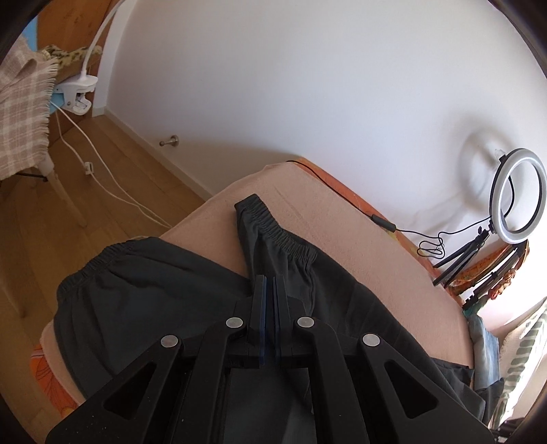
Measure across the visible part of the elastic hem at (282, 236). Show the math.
True size ≈ 11.1 cm
Endpoints: (243, 200), (309, 262)
Size in pixels = √((309 - 243)² + (262 - 200)²) = 91 px
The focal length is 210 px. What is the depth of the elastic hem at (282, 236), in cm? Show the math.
Distance from the camera = focal length × true size / size in pixels = 210 × 11.1 / 91 = 25.6 cm
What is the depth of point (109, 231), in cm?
48.9
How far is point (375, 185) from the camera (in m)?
0.492
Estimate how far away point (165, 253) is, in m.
0.152
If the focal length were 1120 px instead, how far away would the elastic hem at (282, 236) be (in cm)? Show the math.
Distance from the camera = focal length × true size / size in pixels = 1120 × 11.1 / 91 = 136.6 cm
